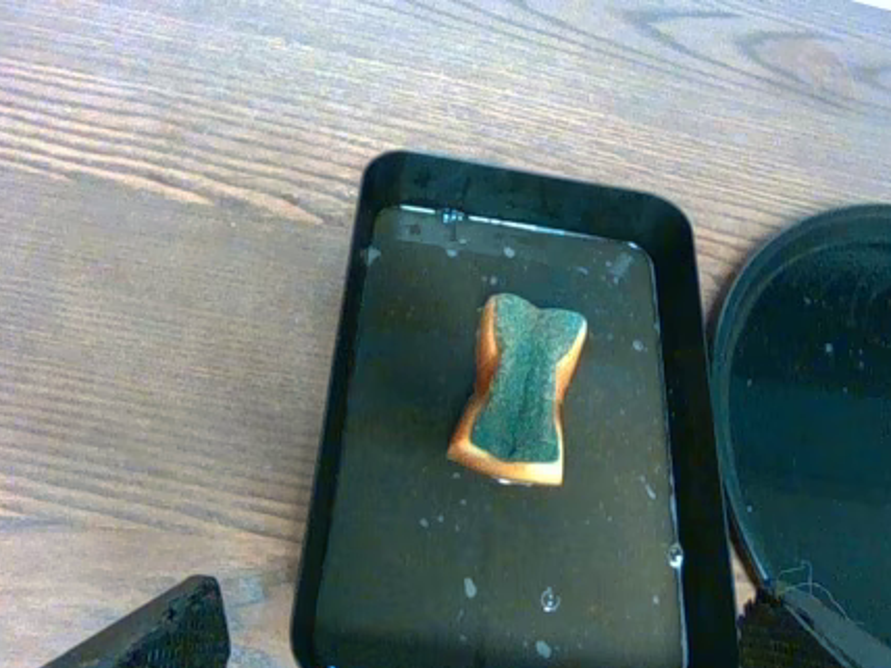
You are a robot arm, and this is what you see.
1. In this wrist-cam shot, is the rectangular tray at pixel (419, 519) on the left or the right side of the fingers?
Looks like left.
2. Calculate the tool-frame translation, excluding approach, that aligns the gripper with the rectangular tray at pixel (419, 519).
To line the gripper up with the rectangular tray at pixel (419, 519) in its own frame, it should move 31 millimetres left and 128 millimetres down.
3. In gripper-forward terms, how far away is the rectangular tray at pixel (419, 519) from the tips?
The rectangular tray at pixel (419, 519) is 185 millimetres ahead.
